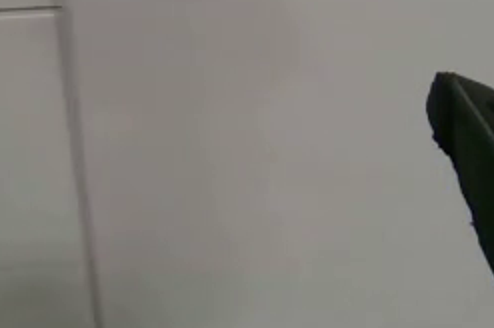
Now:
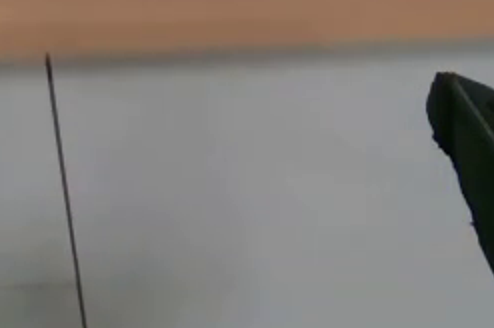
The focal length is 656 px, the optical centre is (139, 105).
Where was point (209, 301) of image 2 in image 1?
[234, 66]
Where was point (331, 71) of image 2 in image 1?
out of view
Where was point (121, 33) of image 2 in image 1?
out of view
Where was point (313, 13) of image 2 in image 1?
out of view
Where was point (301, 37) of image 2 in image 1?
out of view
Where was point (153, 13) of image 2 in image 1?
out of view
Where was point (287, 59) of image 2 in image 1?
out of view
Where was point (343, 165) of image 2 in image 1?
out of view
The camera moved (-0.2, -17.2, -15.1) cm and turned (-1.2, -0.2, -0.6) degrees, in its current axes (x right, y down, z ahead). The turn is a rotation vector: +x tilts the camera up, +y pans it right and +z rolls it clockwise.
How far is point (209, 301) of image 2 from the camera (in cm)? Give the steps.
Match in image 1: (234, 66)
Lens distortion: small
Without the rotation = (234, 66) rotated by (1.2, 0.2, 0.6) degrees = (237, 53)
Disparity in y = 53 - 301 = -248 px
Pixels from centre = 53 - 105 = -52 px
Depth = (focal length * move down - pixels from centre * move ahead) / disparity = (656 * (-17.2) - (-52) * (-15.1)) / (-248) = (-11283.2 - 785.2) / (-248) = -12068.4 / (-248) = 48.7 cm
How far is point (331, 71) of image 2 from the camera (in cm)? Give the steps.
Match in image 1: out of view, so can't triangulate
Depth ≈ 31.1 cm
